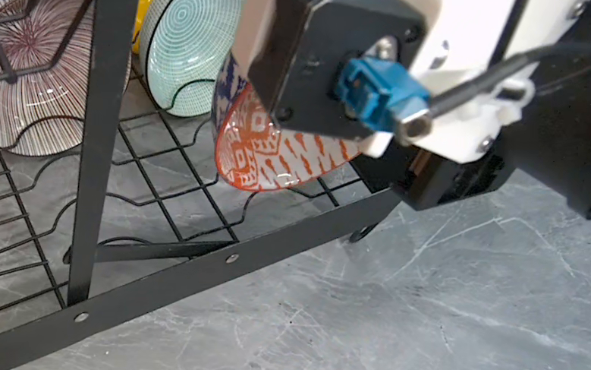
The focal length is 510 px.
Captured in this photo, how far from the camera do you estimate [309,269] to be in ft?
1.296

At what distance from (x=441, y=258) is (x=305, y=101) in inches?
13.13

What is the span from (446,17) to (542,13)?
4.5cm

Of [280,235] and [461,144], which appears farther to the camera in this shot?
[280,235]

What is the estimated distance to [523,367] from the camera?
422 mm

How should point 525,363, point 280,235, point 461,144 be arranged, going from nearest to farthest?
point 461,144 → point 280,235 → point 525,363

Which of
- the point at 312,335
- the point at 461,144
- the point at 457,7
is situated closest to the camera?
the point at 457,7

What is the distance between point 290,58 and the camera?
0.137 m

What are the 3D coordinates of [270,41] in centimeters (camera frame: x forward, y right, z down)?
(14.4, -0.8, -3.4)

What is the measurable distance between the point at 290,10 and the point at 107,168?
0.079 m

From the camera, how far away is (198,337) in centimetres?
32.6

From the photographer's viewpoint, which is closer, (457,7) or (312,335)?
(457,7)

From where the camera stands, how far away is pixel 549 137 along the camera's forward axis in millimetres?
196

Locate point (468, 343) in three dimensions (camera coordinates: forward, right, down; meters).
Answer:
(0.415, 0.118, 0.110)

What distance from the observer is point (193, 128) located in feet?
1.399

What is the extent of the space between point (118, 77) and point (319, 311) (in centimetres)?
26.5

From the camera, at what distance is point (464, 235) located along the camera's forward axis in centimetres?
47.7

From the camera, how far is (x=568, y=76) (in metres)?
0.189

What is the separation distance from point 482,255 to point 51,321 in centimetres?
35.6

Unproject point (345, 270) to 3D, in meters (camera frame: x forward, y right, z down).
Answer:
(0.407, 0.033, 0.061)

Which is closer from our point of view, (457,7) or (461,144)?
(457,7)

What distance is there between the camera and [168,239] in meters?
0.357

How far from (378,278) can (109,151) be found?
0.942 ft
